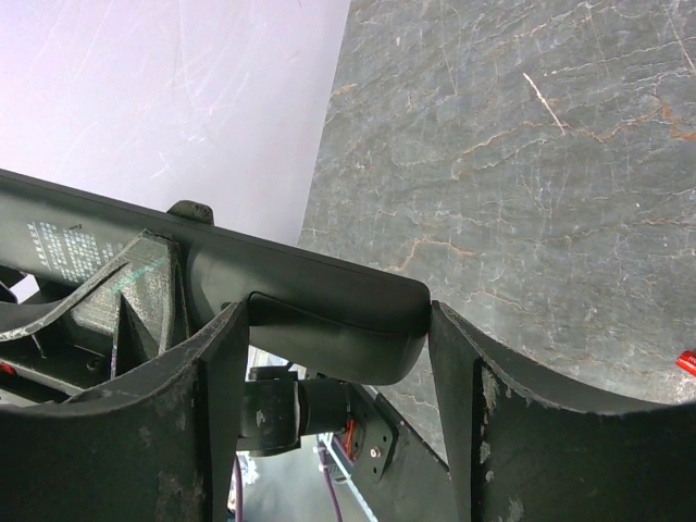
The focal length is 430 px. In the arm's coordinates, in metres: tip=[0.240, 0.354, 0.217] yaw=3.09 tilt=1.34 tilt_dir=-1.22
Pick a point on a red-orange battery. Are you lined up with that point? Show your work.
Red-orange battery: at (687, 359)
Going straight down, the gripper lands at: (339, 313)
Gap right in the picture ≈ 0.027 m
Gap up in the picture ≈ -0.020 m
Picture right, in the arm's axes = (cos(yaw), sin(yaw)) = (cos(3.09), sin(3.09)) = (-0.999, 0.052)
Picture up, in the arm's axes = (-sin(yaw), cos(yaw)) = (-0.052, -0.999)
Move = gap right × picture right + gap up × picture up = 0.027 × (-0.999, 0.052) + (-0.020) × (-0.052, -0.999) = (-0.026, 0.021) m
Target = tip + move = (0.240, 0.354) + (-0.026, 0.021) = (0.214, 0.375) m
Distance to move = √((-0.026)² + 0.021²) = 0.033 m
Lined up (within 0.02 m)? 0.033 ≥ 0.02, so no
